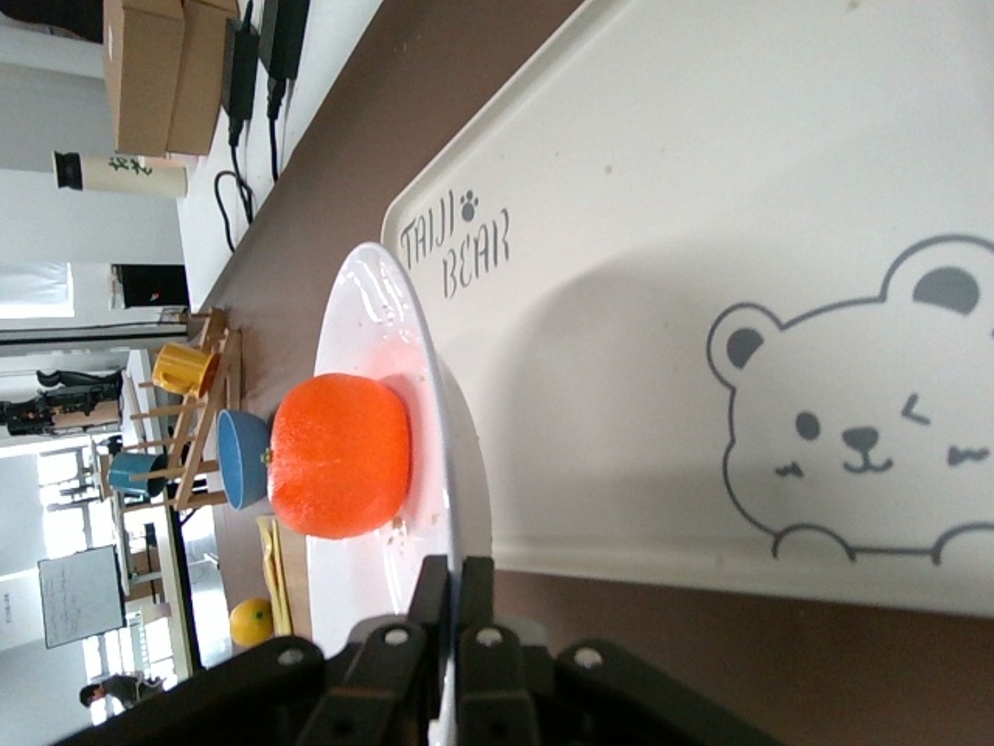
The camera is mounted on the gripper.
how wide would u say the orange is
Answer in cm.
5.7
Compute the norm of the vector from the orange at (339, 456) to the tray at (699, 233). Answer in cm.
16.8
What's the z-distance of the orange from the camera (cm)?
22.8
